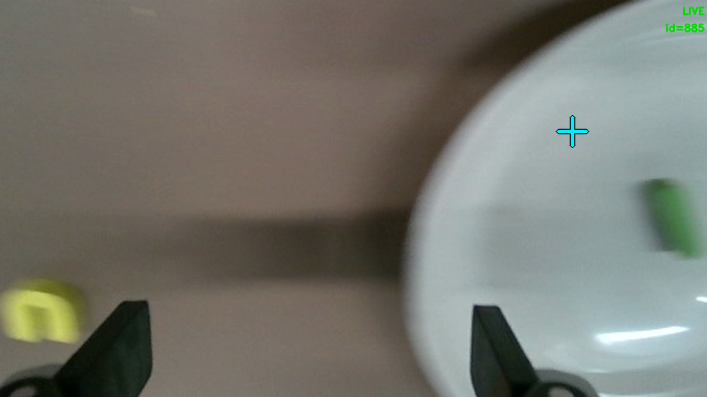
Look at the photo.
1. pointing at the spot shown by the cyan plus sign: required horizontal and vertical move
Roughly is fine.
right: 9 cm, up: 5 cm
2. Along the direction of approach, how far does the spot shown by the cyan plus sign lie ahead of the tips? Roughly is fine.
3 cm
